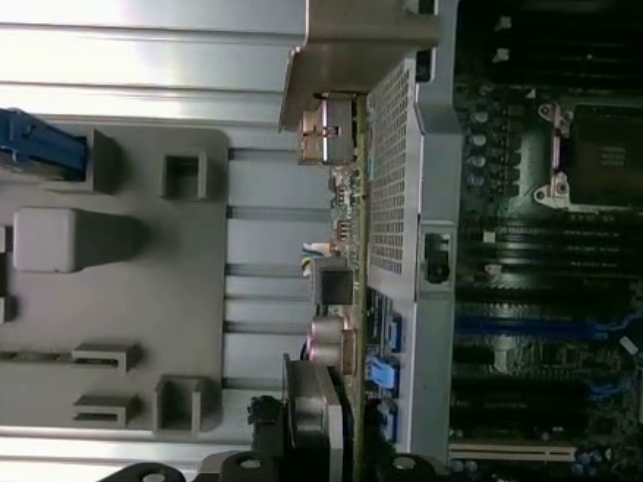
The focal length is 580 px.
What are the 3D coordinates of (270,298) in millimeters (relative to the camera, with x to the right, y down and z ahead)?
(-36, 40, 398)

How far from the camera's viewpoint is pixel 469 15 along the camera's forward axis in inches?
15.02

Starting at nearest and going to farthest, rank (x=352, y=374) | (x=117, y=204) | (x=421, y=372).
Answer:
1. (x=352, y=374)
2. (x=421, y=372)
3. (x=117, y=204)

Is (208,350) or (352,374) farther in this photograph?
(208,350)

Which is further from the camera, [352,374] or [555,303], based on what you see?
[555,303]

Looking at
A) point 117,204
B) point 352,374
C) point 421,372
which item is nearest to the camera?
point 352,374

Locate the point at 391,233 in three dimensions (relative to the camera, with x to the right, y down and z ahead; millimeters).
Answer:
(34, -3, 282)

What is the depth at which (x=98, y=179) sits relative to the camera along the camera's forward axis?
0.352 metres

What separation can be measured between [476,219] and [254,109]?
167 millimetres

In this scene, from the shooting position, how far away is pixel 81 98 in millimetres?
385

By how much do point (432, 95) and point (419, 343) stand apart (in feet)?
0.340

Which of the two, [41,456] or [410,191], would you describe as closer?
[410,191]

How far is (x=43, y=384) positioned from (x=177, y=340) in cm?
9.8

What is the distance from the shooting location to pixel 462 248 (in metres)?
0.388

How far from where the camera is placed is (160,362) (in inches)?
15.28

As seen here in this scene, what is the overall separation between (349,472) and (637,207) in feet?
1.135

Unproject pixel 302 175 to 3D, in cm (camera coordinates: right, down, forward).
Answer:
(-1.3, -4.5, 39.7)

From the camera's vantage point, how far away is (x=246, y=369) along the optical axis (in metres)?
0.398

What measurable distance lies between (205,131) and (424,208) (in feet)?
0.670

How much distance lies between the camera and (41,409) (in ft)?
1.251

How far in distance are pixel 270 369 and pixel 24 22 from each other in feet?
0.958

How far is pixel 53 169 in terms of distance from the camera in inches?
12.15

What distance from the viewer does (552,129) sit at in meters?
0.389
